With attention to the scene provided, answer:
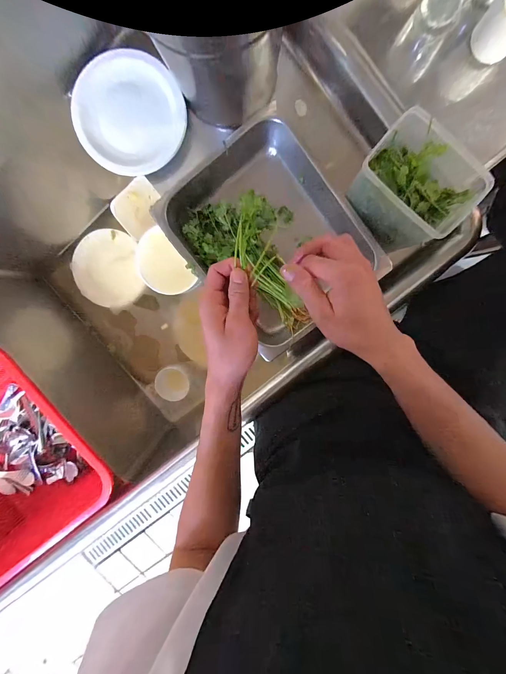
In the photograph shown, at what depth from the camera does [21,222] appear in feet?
2.133

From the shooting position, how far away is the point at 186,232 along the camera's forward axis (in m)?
0.467

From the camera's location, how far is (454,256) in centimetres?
43.7

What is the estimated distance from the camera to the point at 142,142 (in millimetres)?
514

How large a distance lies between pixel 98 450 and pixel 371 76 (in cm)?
105.5

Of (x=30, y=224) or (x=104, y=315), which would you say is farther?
(x=104, y=315)

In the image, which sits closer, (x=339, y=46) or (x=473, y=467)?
(x=473, y=467)

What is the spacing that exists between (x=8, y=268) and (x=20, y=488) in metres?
0.595

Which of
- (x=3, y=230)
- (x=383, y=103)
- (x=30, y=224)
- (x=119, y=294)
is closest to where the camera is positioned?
(x=383, y=103)

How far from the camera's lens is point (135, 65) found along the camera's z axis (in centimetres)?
46.7

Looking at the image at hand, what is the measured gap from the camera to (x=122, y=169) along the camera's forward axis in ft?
1.665

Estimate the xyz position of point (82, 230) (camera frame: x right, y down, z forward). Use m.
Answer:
(-0.506, -0.316, 0.807)

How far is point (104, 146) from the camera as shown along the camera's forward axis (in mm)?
487

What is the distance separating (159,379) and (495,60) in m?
0.944

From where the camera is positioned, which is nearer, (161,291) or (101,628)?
(101,628)

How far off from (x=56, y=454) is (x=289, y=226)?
0.830 meters

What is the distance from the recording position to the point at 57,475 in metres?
0.730

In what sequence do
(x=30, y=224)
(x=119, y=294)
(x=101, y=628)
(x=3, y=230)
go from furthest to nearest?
(x=119, y=294)
(x=30, y=224)
(x=3, y=230)
(x=101, y=628)

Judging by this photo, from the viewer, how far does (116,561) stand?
1763mm

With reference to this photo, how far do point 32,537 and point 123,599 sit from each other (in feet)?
2.204

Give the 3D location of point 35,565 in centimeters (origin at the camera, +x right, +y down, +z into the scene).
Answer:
(-46.1, 48.6, 57.7)

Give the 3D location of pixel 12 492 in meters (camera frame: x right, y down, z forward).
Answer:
(-0.668, 0.431, 0.752)

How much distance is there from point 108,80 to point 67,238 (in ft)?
1.491
